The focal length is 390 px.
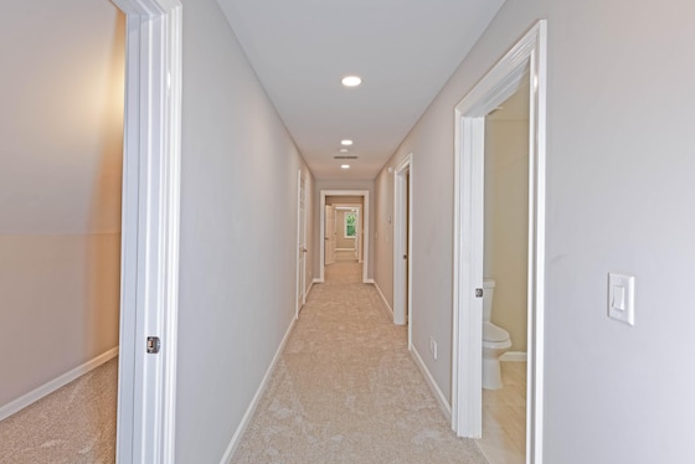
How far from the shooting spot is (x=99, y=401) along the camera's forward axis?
2.71 m

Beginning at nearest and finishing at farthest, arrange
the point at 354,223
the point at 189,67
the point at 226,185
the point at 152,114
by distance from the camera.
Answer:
the point at 152,114 → the point at 189,67 → the point at 226,185 → the point at 354,223

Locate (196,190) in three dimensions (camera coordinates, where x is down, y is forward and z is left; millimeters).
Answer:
(-169, 1558, 613)

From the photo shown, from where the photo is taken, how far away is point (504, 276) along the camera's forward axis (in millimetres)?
3958

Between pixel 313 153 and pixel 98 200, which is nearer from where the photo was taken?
pixel 98 200

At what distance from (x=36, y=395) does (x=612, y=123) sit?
3.61 m

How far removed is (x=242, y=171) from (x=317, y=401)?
1704 mm

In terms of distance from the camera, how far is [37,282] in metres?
2.70

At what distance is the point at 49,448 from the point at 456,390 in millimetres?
2347

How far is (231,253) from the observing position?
6.87 ft

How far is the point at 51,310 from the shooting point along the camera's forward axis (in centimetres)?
283

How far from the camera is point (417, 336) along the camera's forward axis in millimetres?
3696

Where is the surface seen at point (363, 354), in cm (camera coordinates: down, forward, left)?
(122, 394, -15)

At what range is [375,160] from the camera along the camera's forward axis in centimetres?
603

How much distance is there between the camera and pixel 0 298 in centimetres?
242

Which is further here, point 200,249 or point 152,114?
point 200,249

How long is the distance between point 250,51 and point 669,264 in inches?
86.2

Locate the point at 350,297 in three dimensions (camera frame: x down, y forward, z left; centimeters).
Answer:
(117, 707, -4)

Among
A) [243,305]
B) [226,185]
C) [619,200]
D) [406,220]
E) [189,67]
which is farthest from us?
[406,220]

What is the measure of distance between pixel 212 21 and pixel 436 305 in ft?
7.68

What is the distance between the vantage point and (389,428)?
247 cm

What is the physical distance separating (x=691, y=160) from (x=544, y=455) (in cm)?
109

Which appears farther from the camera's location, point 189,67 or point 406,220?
point 406,220
